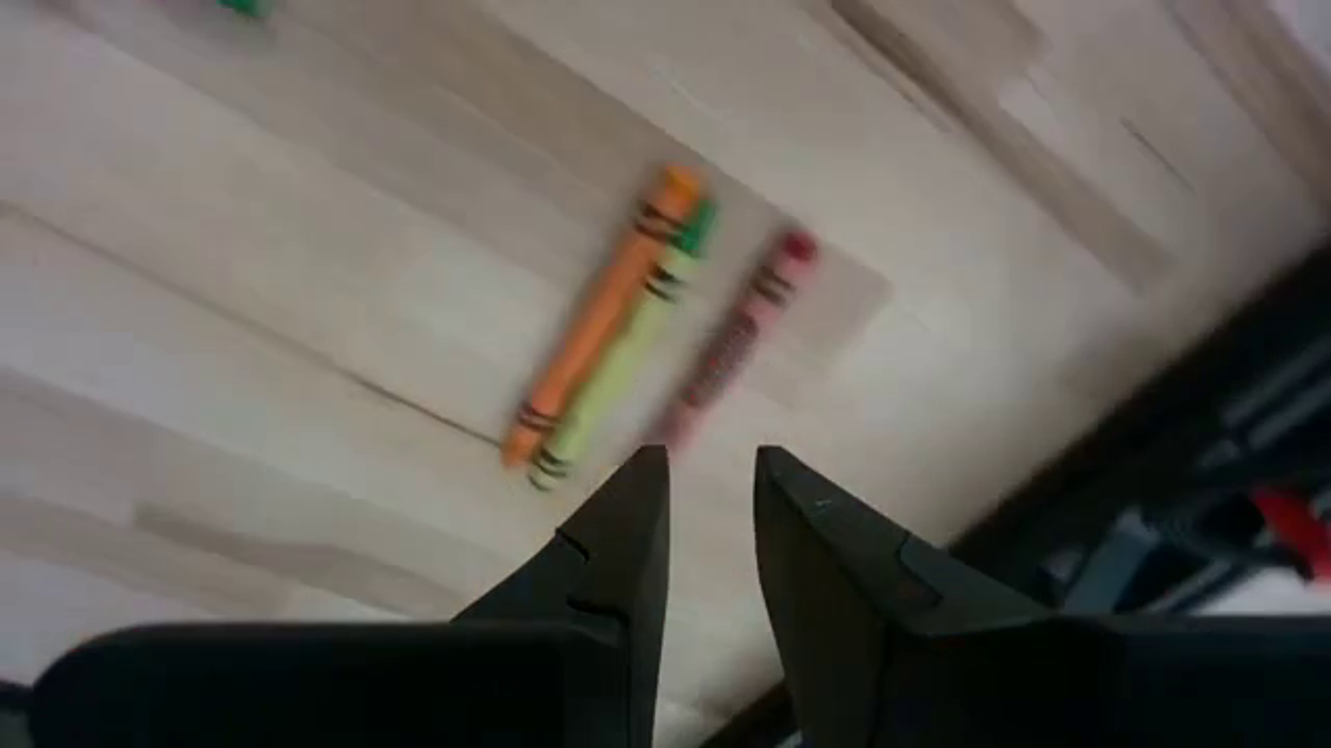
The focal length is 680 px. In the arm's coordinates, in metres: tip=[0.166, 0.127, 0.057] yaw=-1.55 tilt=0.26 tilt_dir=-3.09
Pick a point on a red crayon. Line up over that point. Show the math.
Red crayon: at (778, 279)
Going straight down, the gripper lands at: (709, 285)
Gap right in the picture ~ 0.017 m
Gap up in the picture ~ 0.002 m
Picture right, in the arm's axes = (cos(yaw), sin(yaw)) = (cos(-1.55), sin(-1.55)) = (0.021, -1.000)
Picture up, in the arm's axes = (-sin(yaw), cos(yaw)) = (1.000, 0.021)
Move = gap right * picture right + gap up * picture up = 0.017 * (0.021, -1.000) + 0.002 * (1.000, 0.021) = (0.002, -0.017) m
Target = tip + move = (0.166, 0.127) + (0.002, -0.017) = (0.168, 0.110) m
Distance to move = sqrt(0.002**2 + (-0.017)**2) = 0.017 m
Lined up to begin with (within 0.02 m)? 0.017 < 0.02, so yes
